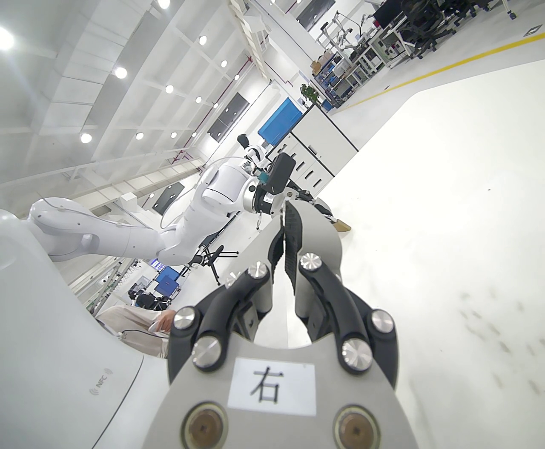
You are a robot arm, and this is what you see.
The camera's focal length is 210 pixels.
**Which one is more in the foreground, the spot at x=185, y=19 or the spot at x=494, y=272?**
The spot at x=494, y=272

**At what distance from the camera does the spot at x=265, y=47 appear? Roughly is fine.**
5.6 m

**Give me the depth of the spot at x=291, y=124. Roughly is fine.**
2.1 m

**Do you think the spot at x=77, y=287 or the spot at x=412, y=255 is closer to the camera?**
The spot at x=412, y=255

